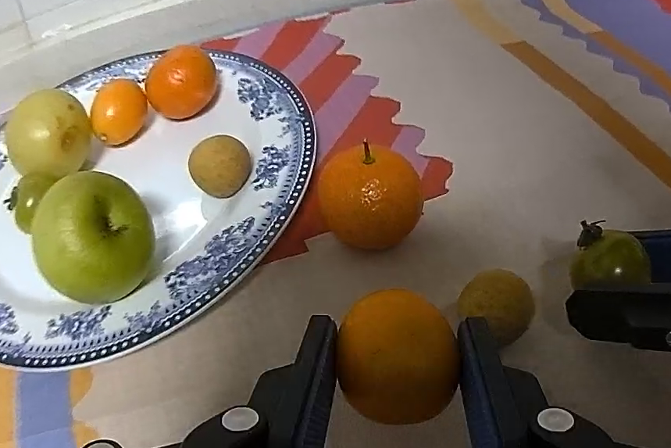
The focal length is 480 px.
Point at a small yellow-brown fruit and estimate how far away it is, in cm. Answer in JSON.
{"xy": [496, 306], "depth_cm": 14.7}
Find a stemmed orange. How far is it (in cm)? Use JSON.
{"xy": [371, 197], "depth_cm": 17.0}
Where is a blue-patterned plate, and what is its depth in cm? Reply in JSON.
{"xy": [247, 225], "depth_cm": 18.2}
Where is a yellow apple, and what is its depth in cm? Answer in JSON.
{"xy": [49, 133], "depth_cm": 18.3}
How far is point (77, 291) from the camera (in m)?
0.138
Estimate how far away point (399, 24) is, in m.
0.321
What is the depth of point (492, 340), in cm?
10.6
